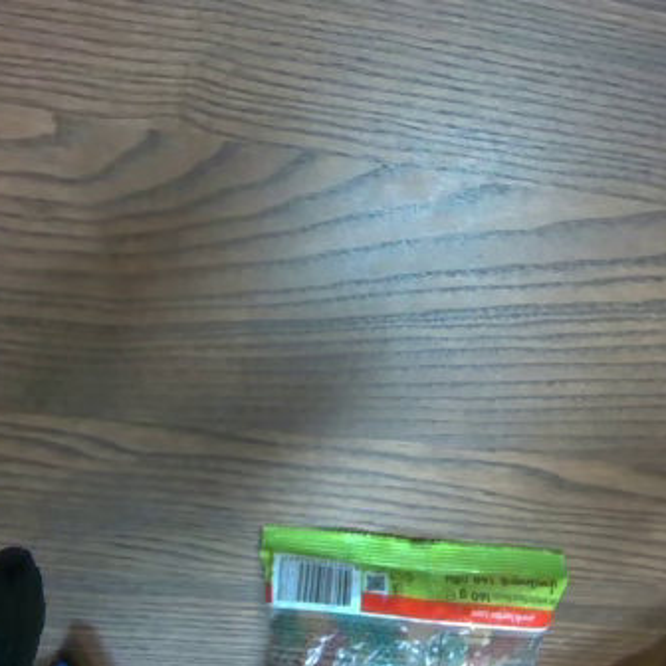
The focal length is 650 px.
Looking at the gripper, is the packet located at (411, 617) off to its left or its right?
right
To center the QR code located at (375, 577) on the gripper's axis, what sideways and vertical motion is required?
0.2 centimetres right, then 13.8 centimetres down
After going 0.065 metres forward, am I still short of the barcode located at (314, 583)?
yes
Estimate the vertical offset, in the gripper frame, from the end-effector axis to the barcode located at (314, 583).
13.5 centimetres down
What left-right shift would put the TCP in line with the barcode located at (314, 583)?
2.4 centimetres left
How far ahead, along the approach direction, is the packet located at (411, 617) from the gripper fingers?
12.7 centimetres
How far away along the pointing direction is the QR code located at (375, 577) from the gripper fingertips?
14.0 centimetres
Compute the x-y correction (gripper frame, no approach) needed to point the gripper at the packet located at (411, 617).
1.8 centimetres right, then 14.7 centimetres down
